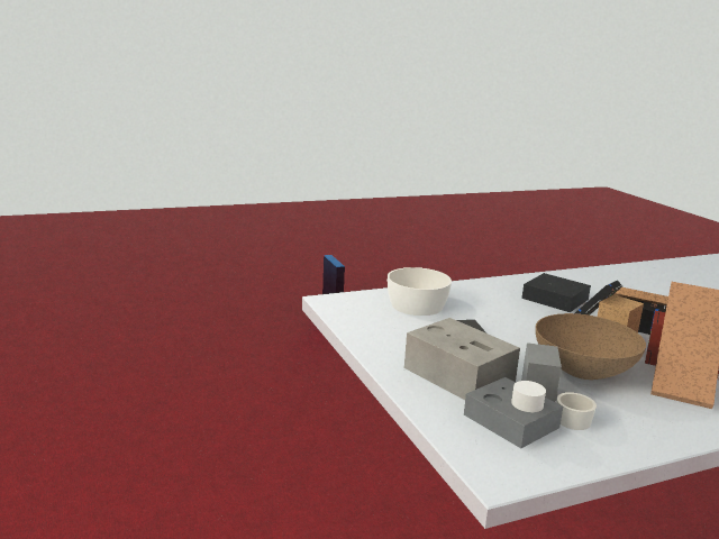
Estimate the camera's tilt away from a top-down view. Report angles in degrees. 71
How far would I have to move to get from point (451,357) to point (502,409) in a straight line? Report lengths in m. 0.120
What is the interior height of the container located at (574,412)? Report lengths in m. 0.023
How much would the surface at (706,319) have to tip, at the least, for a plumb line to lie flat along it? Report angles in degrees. 56
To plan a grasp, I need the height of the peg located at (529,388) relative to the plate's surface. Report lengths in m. 0.024
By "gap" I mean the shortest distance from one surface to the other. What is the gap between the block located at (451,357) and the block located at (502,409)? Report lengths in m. 0.010
